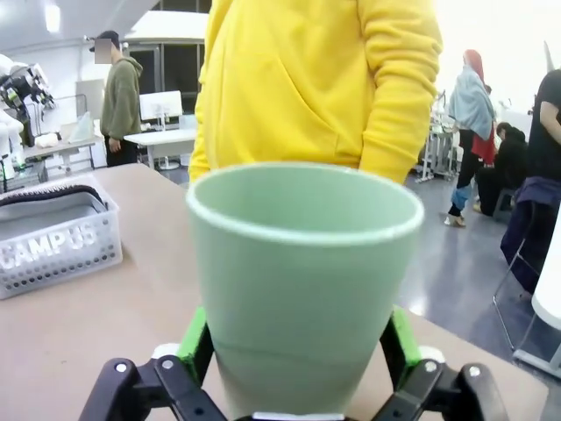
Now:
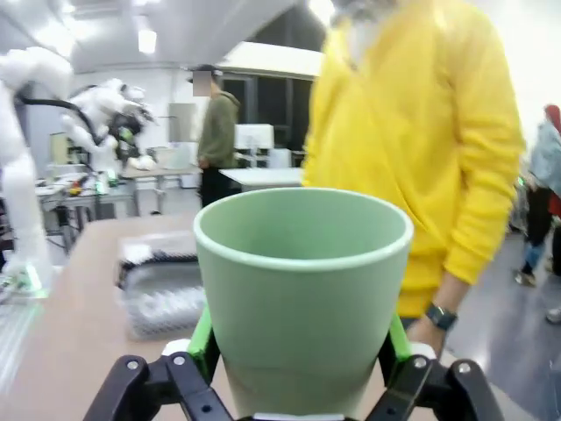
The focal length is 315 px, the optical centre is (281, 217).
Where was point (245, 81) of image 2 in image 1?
[153, 50]
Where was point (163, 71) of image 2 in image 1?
[70, 49]
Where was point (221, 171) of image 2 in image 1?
[125, 137]
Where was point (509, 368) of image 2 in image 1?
[451, 308]
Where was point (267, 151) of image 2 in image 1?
[177, 118]
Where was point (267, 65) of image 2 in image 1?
[175, 32]
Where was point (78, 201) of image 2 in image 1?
out of view
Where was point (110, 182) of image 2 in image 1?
[17, 167]
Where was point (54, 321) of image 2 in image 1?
out of view
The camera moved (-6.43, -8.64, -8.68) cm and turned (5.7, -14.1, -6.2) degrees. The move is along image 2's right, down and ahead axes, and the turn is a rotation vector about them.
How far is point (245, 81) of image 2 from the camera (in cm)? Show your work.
Same point in image 1: (153, 50)
Lens distortion: too large to triangulate
Depth by eye ≈ 624.2 cm
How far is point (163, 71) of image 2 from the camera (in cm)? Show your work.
Same point in image 1: (70, 49)
Lens distortion: too large to triangulate
Depth by eye ≈ 544.8 cm
